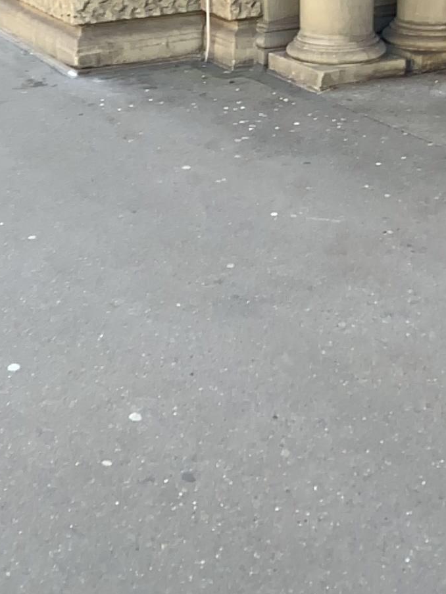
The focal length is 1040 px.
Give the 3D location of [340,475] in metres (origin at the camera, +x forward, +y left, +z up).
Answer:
(2.57, -0.28, -0.42)

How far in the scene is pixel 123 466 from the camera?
2610mm

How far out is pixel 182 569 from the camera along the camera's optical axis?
228 cm

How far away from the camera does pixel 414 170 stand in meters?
4.40

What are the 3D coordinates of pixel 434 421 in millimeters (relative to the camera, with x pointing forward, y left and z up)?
(2760, -544, -315)

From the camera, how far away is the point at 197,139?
4.87 m

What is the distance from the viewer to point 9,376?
9.82ft

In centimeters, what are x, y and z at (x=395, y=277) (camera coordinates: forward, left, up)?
(352, -57, 6)

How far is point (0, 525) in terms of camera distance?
7.91 feet

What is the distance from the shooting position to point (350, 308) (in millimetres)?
3345

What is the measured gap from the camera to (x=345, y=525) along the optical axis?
94.6 inches

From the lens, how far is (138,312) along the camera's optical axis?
3.34 meters
